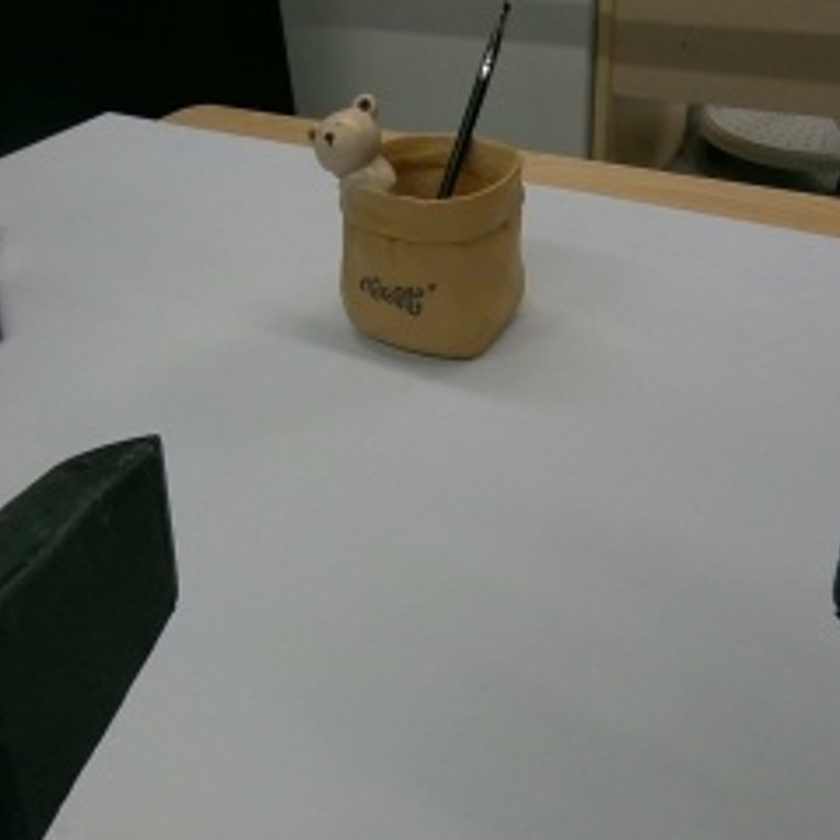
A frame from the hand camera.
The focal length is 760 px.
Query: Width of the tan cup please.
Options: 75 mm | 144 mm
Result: 75 mm
